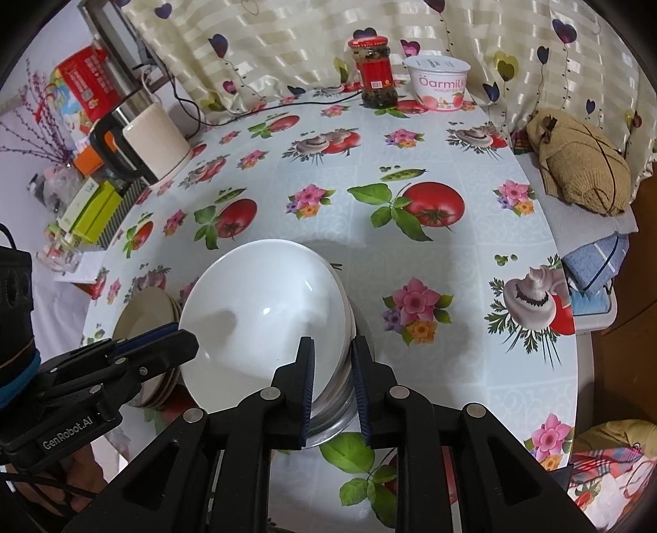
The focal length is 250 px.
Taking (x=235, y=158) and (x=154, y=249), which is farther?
(x=235, y=158)

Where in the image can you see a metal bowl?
(361, 328)

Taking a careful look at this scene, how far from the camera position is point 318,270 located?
0.143m

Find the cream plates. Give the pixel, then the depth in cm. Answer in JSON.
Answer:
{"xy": [148, 312], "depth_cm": 25.1}

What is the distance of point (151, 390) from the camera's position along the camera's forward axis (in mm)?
190

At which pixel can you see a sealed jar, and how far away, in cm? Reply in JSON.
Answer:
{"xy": [375, 72], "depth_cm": 30.1}

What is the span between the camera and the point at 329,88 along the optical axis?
1.510 ft

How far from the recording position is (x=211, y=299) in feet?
0.529

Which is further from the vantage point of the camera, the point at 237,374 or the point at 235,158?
the point at 235,158

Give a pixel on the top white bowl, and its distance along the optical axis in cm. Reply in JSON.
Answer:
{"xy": [263, 316], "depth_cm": 17.4}

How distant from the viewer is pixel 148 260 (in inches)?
13.39

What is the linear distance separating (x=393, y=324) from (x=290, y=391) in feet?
0.442

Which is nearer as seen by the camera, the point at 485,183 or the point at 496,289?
the point at 496,289

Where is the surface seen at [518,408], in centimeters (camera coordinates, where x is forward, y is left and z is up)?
(13.5, -14.8, -10.0)

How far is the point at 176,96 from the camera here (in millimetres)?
406

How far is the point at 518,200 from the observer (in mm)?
212

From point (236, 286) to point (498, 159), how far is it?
33.6cm

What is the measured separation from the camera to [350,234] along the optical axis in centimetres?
25.0

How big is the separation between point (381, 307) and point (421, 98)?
37.2 centimetres

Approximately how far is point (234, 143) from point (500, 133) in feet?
1.962

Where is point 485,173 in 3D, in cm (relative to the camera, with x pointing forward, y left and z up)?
(24.3, -19.0, 12.7)

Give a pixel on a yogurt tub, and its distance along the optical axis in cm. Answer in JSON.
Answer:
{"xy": [440, 84], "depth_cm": 27.8}
